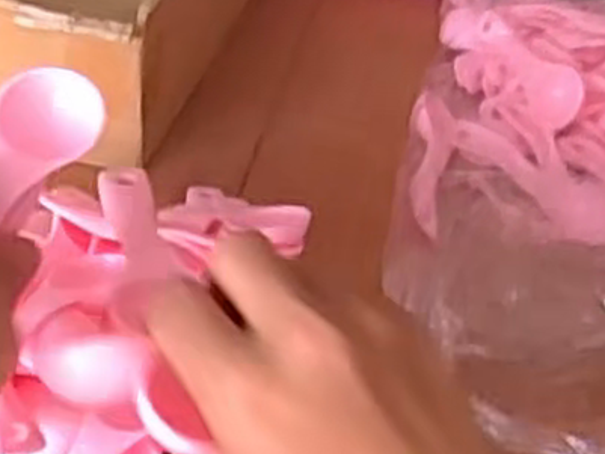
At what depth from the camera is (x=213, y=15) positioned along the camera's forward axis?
0.69 m

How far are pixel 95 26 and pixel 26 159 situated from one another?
21.7 cm

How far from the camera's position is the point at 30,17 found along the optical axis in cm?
59.3

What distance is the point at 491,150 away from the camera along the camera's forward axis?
0.67 metres

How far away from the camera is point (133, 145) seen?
2.051 ft

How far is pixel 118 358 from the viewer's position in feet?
1.14

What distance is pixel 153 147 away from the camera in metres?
0.66

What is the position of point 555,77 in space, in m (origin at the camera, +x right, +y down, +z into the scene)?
(0.152, -0.090, 0.680)

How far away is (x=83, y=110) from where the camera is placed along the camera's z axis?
401 mm

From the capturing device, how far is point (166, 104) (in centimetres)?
66.2

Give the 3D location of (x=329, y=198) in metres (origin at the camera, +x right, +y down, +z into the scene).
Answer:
(0.015, -0.016, 0.632)

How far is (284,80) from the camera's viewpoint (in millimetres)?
726

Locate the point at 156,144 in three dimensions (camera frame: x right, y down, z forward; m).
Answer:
(-0.084, -0.048, 0.665)

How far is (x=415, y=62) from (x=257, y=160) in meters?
0.15
